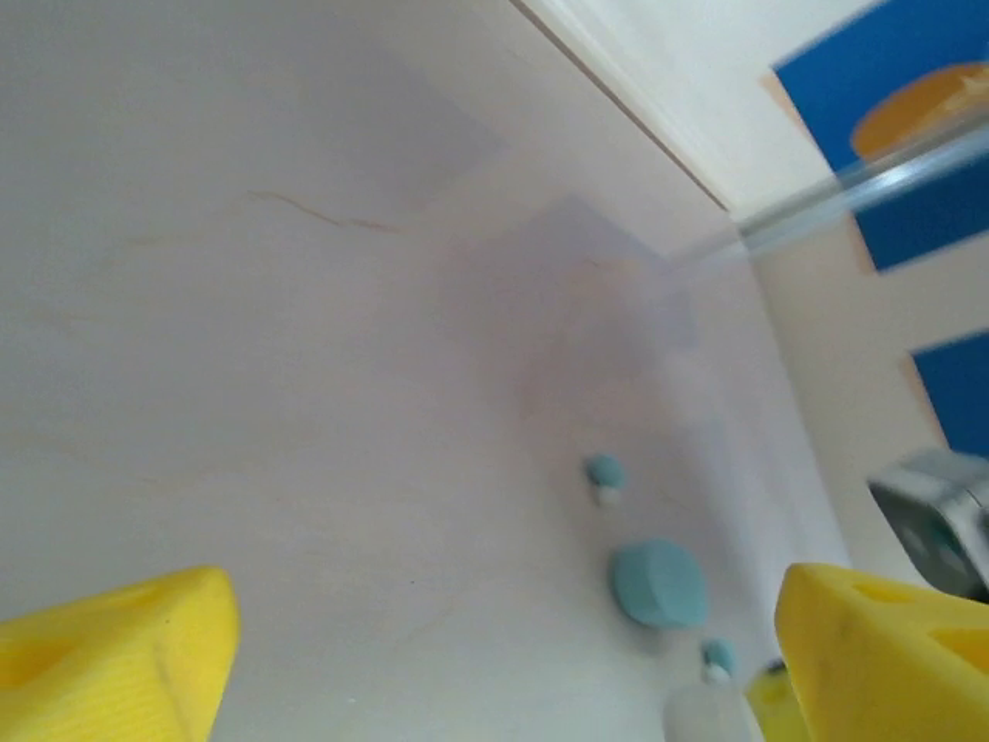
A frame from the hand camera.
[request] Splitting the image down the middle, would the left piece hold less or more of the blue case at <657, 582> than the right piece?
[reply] less
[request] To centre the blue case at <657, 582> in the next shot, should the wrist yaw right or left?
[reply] right
